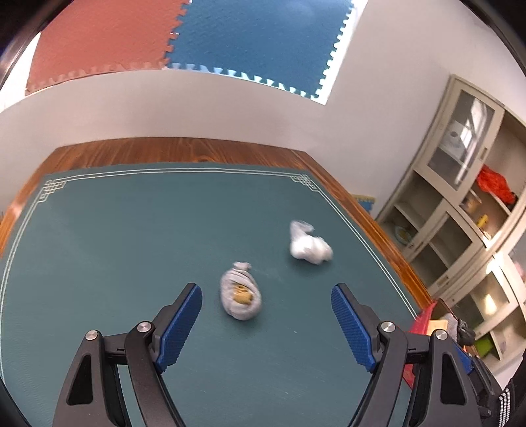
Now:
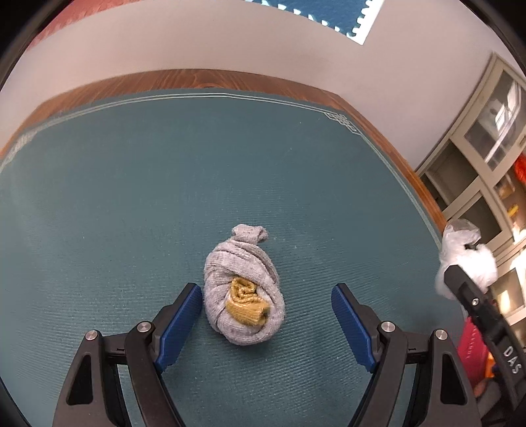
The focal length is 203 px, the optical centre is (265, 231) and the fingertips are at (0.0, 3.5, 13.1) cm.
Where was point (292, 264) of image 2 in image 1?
[270, 289]
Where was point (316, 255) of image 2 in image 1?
[288, 283]
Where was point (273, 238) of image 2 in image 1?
[254, 270]
